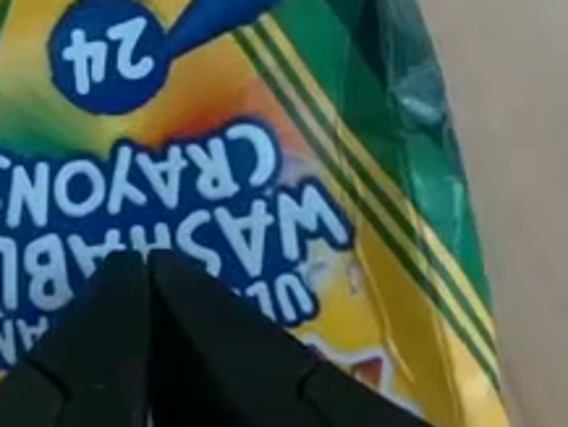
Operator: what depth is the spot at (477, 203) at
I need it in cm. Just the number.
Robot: 11.9
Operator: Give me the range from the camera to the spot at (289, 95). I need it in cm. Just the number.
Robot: 9.8
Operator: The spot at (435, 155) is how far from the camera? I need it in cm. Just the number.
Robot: 10.0
